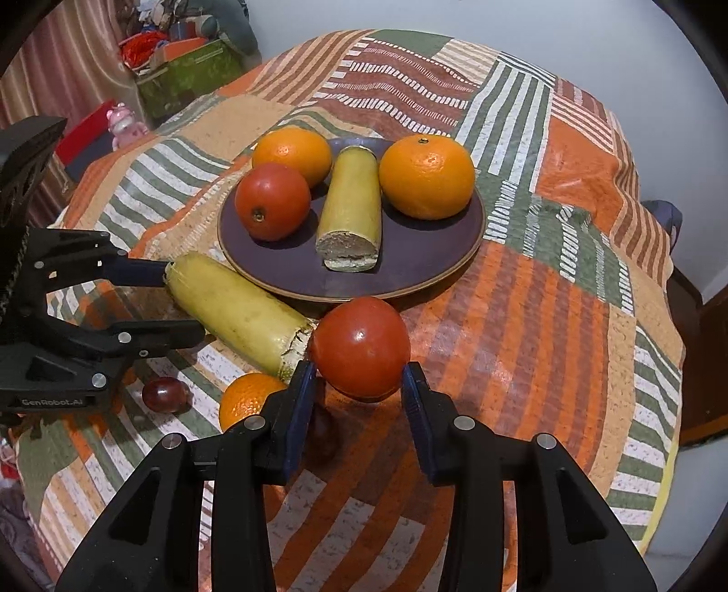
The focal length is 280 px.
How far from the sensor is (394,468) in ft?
0.37

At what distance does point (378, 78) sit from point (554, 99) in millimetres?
282

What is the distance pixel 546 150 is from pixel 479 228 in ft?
0.64

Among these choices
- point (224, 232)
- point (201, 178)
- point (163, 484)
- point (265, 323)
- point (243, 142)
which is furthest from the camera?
point (243, 142)

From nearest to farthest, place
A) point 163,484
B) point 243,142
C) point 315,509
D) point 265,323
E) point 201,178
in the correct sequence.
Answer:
point 163,484
point 315,509
point 265,323
point 201,178
point 243,142

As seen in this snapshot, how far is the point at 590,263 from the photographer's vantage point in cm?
16.6

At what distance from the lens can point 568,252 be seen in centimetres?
17.0

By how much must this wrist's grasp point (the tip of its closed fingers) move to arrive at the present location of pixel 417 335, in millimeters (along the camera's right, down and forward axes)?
(32, -19, 18)

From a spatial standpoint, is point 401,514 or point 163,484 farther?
point 401,514

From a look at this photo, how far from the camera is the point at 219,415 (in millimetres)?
106

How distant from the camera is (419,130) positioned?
0.27 m

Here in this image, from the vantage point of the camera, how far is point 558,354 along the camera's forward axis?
133mm

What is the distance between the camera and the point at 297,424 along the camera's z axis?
0.271 ft

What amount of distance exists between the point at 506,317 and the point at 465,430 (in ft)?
0.32

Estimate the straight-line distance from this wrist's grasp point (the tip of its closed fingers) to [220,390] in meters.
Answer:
0.07

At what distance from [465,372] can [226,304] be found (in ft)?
0.41

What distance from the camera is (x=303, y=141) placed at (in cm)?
18.0

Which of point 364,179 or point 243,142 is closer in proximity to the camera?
point 364,179

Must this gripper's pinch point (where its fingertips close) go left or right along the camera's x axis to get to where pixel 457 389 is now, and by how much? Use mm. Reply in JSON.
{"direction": "right", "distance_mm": 50}

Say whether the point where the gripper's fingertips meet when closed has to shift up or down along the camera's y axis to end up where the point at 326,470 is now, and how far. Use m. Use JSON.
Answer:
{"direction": "down", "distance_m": 0.039}

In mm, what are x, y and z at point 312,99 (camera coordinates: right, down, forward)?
(-56, -264, 294)

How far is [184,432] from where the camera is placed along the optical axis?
0.12m

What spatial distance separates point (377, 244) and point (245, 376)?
9.6cm

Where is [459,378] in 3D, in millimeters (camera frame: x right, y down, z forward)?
(53, 39, 132)

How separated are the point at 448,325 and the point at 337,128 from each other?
9.81 inches

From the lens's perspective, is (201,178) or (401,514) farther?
(201,178)

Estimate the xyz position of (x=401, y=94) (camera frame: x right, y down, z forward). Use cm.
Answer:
(5.6, -25.1, 27.1)
